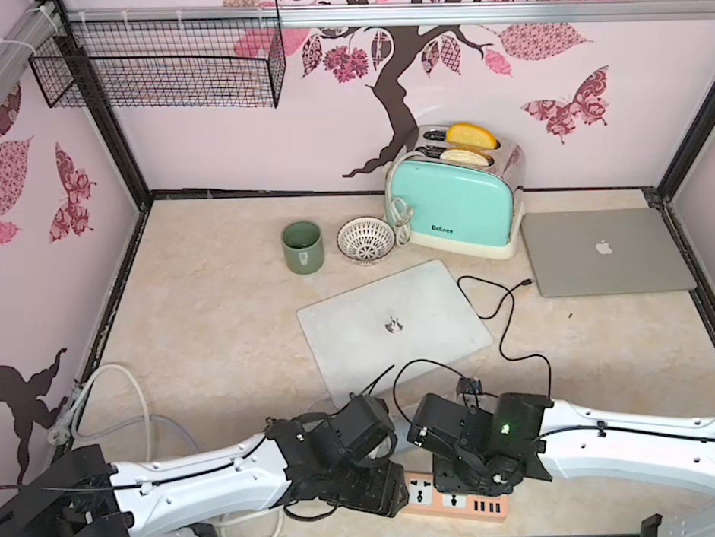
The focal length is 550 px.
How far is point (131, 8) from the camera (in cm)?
94.1
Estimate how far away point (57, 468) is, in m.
0.454
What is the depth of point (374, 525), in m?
0.806
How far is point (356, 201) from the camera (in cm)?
122.4
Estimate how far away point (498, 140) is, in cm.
106.5
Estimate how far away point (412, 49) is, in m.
1.023
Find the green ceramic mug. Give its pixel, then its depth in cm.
(303, 241), 108.5 cm
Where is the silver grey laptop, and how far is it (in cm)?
(571, 253), 111.5 cm
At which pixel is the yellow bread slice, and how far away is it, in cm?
(458, 135), 106.7 cm
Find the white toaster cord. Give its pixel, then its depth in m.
(401, 217), 1.045 m
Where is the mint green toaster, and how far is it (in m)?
(462, 198), 1.022 m
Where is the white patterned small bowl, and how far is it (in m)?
(365, 239), 1.132 m
